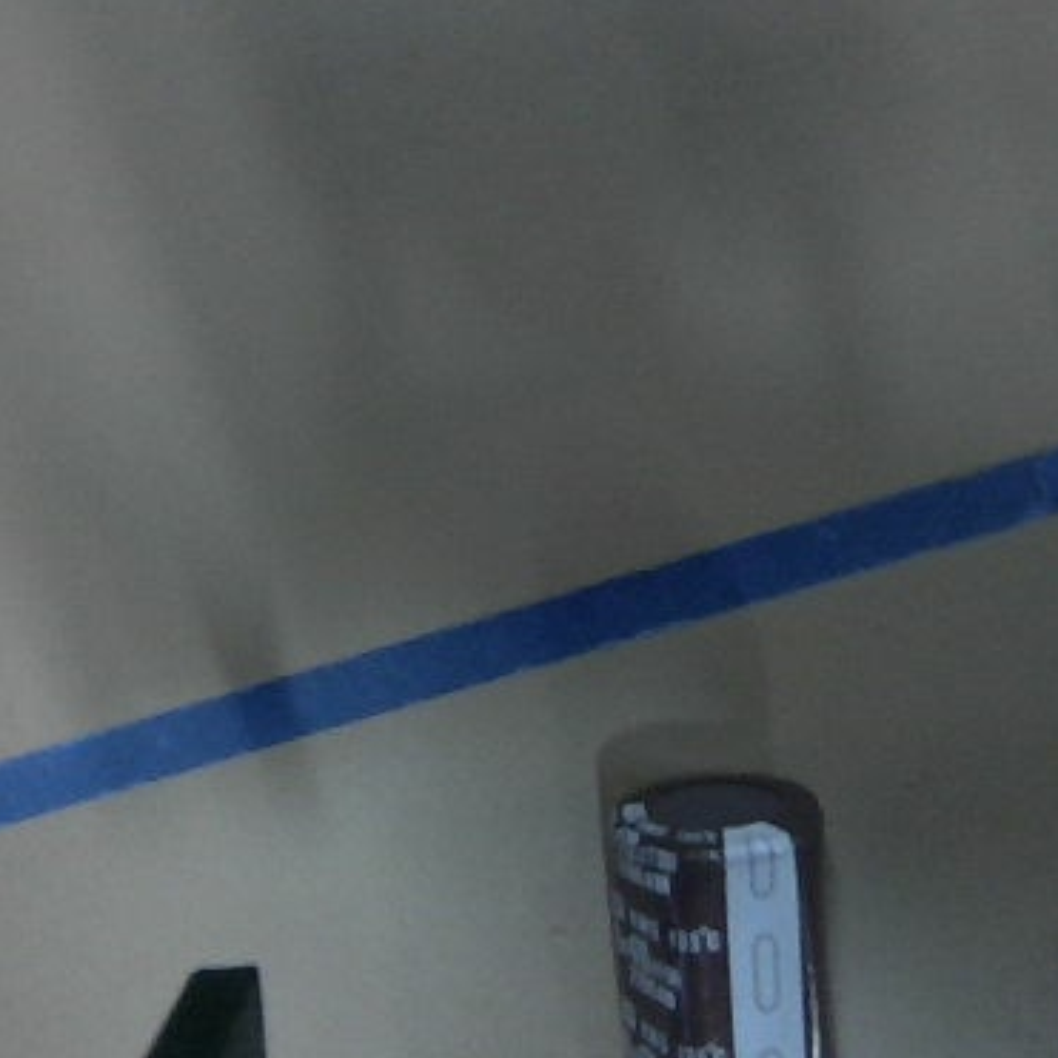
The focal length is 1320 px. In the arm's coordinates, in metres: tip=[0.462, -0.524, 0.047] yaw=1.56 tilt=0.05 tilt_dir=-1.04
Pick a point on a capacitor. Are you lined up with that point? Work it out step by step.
Capacitor: pixel (711, 854)
Spot straight below the gripper: (647, 893)
Offset right in the picture ≈ 0.009 m
Offset up in the picture ≈ 0.007 m
Picture right, in the arm's axes = (cos(yaw), sin(yaw)) = (cos(1.56), sin(1.56)) = (0.011, 1.000)
Picture up, in the arm's axes = (-sin(yaw), cos(yaw)) = (-1.000, 0.011)
Move = offset right × picture right + offset up × picture up = 0.009 × (0.011, 1.000) + 0.007 × (-1.000, 0.011) = (-0.007, 0.009) m
New position = tip + move = (0.462, -0.524) + (-0.007, 0.009) = (0.455, -0.515) m
Length of the move = √((-0.007)² + 0.009²) = 0.011 m
Lined up (within 0.02 m)? 0.011 < 0.02, so yes
